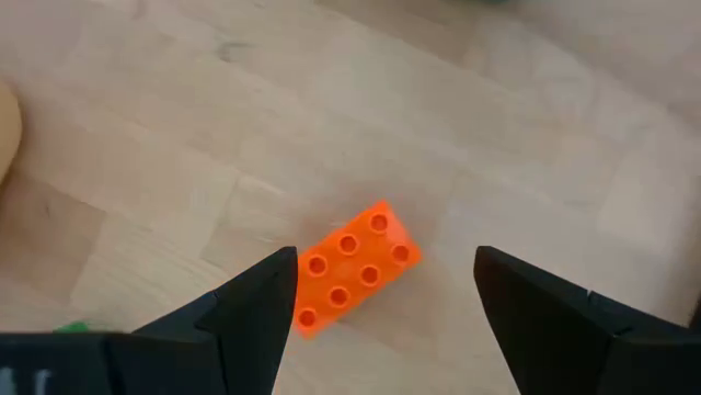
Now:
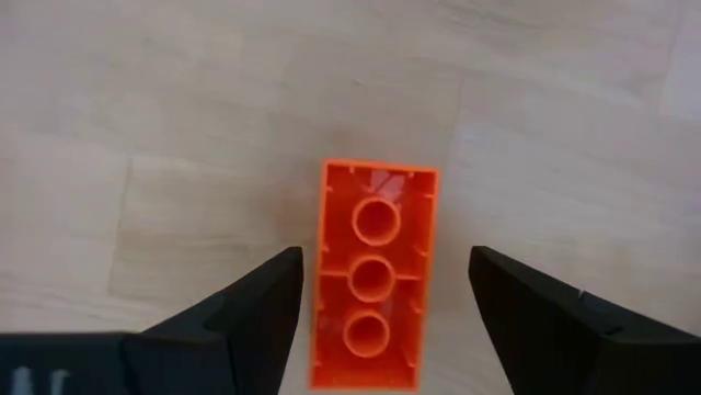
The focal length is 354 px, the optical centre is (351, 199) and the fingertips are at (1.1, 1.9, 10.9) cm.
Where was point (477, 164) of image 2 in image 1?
[460, 230]
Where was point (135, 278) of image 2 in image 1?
[219, 251]
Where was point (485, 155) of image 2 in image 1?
[467, 226]
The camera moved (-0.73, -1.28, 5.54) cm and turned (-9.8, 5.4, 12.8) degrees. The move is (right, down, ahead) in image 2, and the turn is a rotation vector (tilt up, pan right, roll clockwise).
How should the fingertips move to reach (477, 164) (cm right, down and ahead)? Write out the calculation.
Match in image 1: (460, 230)
Lens distortion: small
With the camera's turn undone = (460, 230) rotated by (9.8, -5.4, -12.8) degrees = (422, 149)
Parallax in x = 422 - 477 = -55 px
Pixels from centre = 422 - 351 = 71 px
Depth = (focal length · move right - pixels from centre · move ahead) / parallax = (354 · (-0.73) - 71 · 5.54) / (-55) = (-258.42 - 393.34) / (-55) = -651.76 / (-55) = 11.9 cm
Right of the camera = (x - centre x) · depth / focal length = (477 - 351) · 11.9 / 354 = 4.2 cm
Down from the camera = (y - centre y) · depth / focal length = (164 - 199) · 11.9 / 354 = -1.2 cm
Offset = (right, down, depth) - fingertips = (4.2, -1.2, 11.9) - (1.1, 1.9, 10.9) = (3.1, -3.1, 1.0) cm
Between the fingers? no
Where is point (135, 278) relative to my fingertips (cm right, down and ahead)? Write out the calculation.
Match in image 1: (219, 251)
Lens distortion: small
With the camera's turn undone = (219, 251) rotated by (9.8, -5.4, -12.8) degrees = (191, 224)
Parallax in x = 191 - 135 = 56 px
Pixels from centre = 191 - 351 = -160 px
Depth = (focal length · move right - pixels from centre · move ahead) / parallax = (354 · (-0.73) - (-160) · 5.54) / 56 = (-258.42 - (-886.4)) / 56 = 627.98 / 56 = 11.2 cm
Right of the camera = (x - centre x) · depth / focal length = (135 - 351) · 11.2 / 354 = -6.8 cm
Down from the camera = (y - centre y) · depth / focal length = (278 - 199) · 11.2 / 354 = 2.5 cm
Offset = (right, down, depth) - fingertips = (-6.8, 2.5, 11.2) - (1.1, 1.9, 10.9) = (-7.9, 0.6, 0.3) cm
Between the fingers? no
